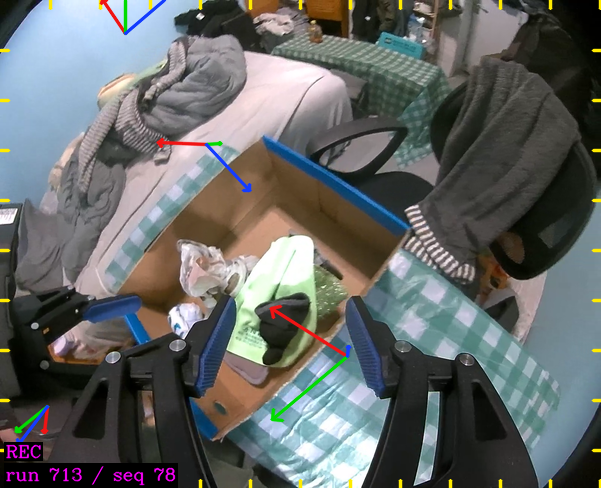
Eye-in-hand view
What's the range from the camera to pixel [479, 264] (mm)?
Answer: About 478 millimetres
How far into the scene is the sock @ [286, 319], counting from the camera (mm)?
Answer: About 232 millimetres
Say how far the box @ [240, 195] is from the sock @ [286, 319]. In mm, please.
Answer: About 200 millimetres
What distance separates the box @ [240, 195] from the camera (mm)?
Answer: About 342 millimetres
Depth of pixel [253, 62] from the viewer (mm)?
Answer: About 1054 millimetres
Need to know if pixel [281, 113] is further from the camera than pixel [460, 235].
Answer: Yes
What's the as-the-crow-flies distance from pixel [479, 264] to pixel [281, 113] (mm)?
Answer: About 884 millimetres
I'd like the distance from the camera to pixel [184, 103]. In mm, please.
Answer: About 784 millimetres
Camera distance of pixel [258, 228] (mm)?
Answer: About 369 millimetres
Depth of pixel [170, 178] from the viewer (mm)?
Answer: About 809 millimetres
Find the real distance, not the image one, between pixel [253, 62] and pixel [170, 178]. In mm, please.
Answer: About 890 millimetres
